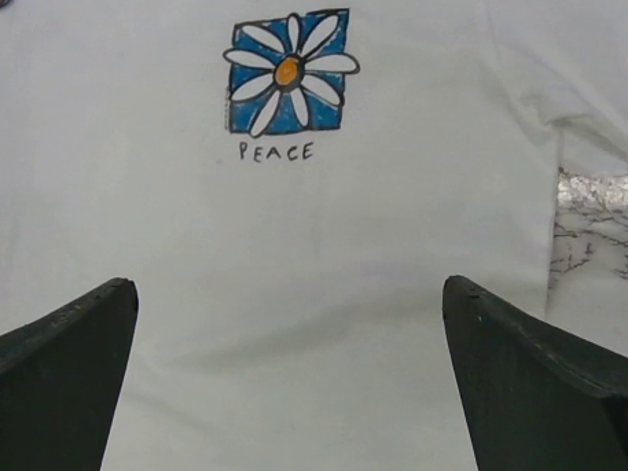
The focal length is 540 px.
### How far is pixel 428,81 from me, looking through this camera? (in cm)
28.8 cm

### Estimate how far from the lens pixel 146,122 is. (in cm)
35.3 cm

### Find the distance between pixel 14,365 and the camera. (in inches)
3.5 in

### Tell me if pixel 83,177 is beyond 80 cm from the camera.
no

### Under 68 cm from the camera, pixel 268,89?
yes

